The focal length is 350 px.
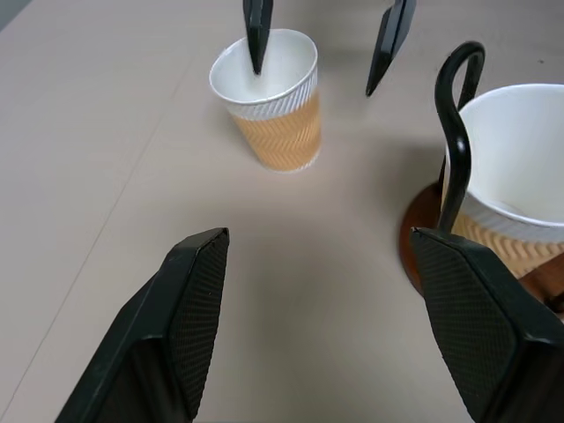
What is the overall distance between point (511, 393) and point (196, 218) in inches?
9.82

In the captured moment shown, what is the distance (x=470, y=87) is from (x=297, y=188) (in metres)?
0.145

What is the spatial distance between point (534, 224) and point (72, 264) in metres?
0.318

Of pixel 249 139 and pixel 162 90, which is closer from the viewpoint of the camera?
pixel 249 139

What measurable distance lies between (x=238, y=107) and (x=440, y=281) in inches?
7.06

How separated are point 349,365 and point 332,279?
5.4 cm

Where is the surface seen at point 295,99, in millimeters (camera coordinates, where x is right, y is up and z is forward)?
(9, 73, 222)

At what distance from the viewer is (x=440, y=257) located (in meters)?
0.085

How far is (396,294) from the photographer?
217mm

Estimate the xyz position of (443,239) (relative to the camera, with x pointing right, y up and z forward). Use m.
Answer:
(0.040, -0.006, 0.085)

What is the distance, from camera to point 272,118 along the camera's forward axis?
23.1 centimetres

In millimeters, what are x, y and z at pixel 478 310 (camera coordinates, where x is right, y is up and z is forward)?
(38, -19, 67)

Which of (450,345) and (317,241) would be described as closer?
(450,345)

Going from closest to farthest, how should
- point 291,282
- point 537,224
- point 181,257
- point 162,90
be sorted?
point 181,257, point 537,224, point 291,282, point 162,90

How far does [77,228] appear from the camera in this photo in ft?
1.020

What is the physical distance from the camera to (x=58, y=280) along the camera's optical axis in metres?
0.285

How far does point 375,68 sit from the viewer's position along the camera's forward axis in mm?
214

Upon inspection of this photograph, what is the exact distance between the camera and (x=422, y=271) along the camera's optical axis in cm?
9.9

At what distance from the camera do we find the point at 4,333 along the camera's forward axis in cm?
27.1

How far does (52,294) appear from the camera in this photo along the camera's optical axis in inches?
11.00

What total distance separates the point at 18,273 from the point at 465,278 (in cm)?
35.5

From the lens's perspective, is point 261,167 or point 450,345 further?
point 261,167

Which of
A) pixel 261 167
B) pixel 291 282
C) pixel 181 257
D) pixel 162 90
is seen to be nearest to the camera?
pixel 181 257
